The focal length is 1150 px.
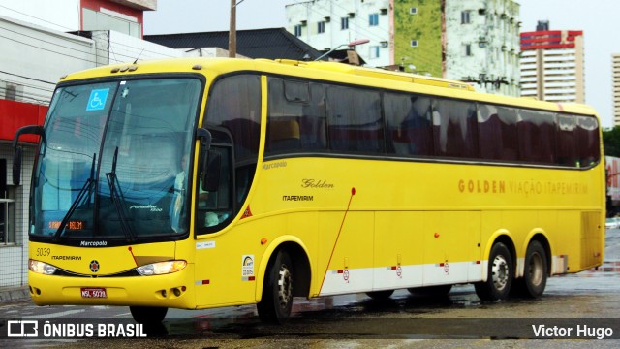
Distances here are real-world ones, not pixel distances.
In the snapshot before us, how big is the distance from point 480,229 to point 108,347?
8.86m

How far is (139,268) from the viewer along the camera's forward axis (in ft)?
42.2

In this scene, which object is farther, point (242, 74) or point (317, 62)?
point (317, 62)

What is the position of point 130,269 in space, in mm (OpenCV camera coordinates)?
(-2017, 1060, 12891)

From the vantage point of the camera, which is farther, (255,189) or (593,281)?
(593,281)

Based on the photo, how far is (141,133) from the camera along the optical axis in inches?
525

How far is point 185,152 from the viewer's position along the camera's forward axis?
13.1m

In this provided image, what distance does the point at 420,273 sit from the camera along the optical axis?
17875 mm

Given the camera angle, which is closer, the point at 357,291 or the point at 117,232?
the point at 117,232

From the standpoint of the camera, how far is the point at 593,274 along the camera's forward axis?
29.2 metres

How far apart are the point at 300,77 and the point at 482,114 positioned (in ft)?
17.8

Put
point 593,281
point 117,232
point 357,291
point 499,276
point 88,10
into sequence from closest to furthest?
point 117,232
point 357,291
point 499,276
point 593,281
point 88,10

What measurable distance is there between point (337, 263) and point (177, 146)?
3.68 metres

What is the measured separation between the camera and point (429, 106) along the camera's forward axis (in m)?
18.5

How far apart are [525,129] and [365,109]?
5.30 metres

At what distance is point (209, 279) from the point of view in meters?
13.2

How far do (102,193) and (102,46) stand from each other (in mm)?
19157

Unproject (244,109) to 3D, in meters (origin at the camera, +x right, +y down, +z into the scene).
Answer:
(-0.81, -0.81, 14.22)

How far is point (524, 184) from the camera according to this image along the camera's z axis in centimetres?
2088

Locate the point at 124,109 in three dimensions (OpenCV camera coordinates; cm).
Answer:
(-219, -77, 1359)

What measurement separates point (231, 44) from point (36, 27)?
5.75m

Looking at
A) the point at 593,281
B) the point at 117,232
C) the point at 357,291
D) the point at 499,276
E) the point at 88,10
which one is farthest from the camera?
the point at 88,10

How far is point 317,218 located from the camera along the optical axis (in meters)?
15.5
